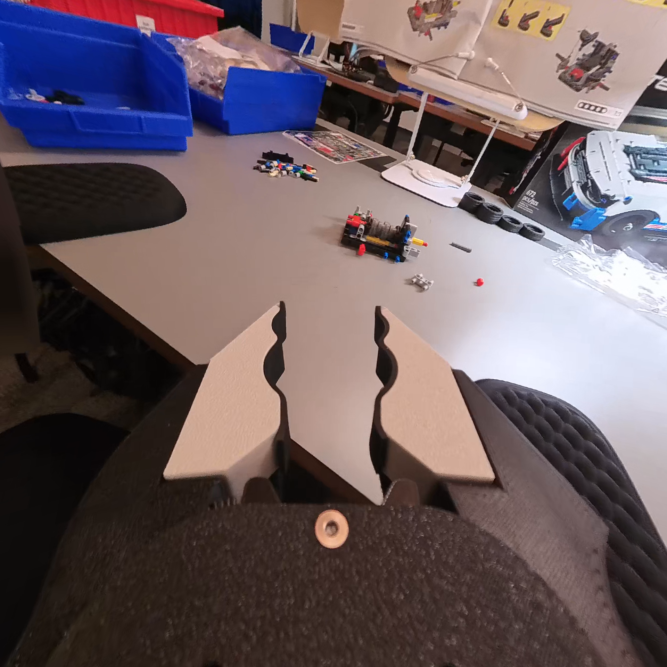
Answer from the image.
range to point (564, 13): 406 mm
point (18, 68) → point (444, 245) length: 749 mm
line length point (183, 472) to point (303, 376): 161 mm
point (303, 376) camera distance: 223 mm
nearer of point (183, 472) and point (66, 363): point (183, 472)
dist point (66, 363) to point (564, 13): 1437 mm
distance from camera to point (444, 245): 430 mm
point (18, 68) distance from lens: 458 mm
